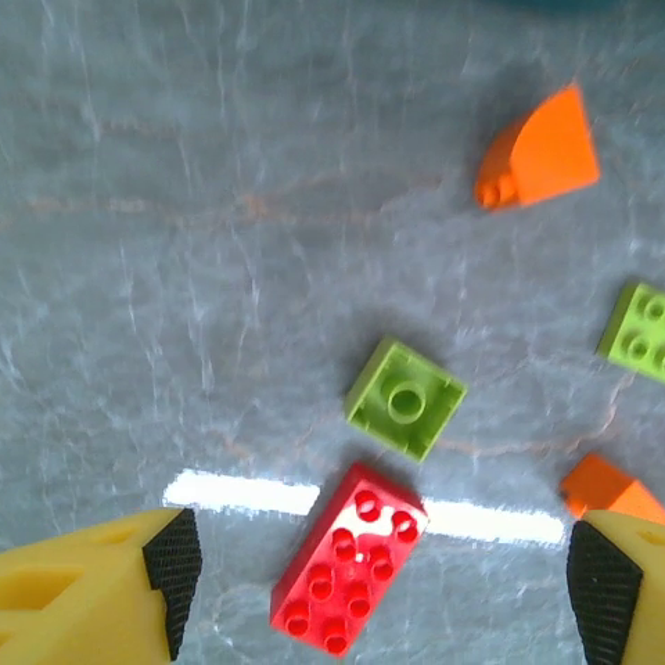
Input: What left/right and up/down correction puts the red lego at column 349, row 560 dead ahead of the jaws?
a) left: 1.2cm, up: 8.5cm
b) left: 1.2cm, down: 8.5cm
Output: b) left: 1.2cm, down: 8.5cm
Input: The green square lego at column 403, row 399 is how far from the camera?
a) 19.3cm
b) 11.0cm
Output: a) 19.3cm
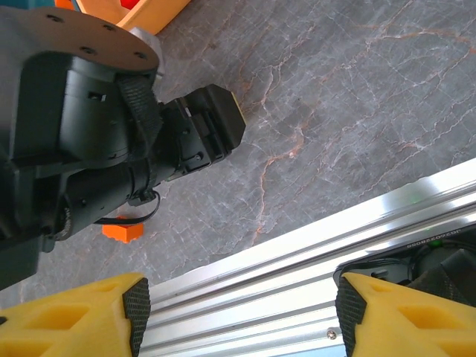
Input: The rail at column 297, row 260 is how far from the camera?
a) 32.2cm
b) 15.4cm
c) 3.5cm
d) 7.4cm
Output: a) 32.2cm
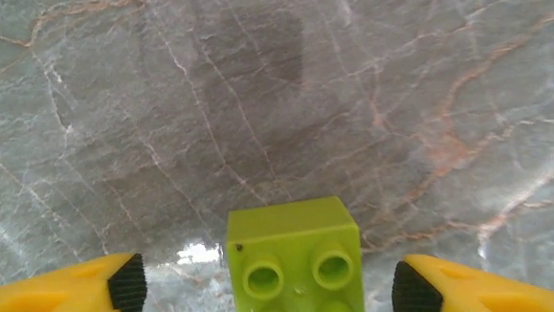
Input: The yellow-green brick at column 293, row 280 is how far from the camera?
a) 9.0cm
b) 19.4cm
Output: a) 9.0cm
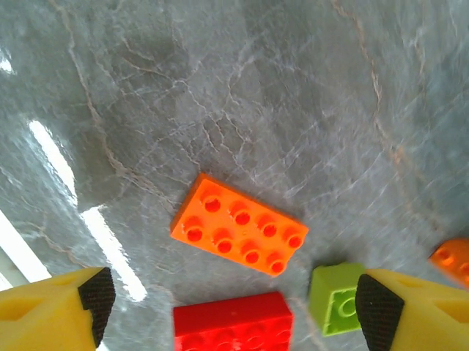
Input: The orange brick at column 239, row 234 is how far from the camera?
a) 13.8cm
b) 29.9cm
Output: a) 13.8cm
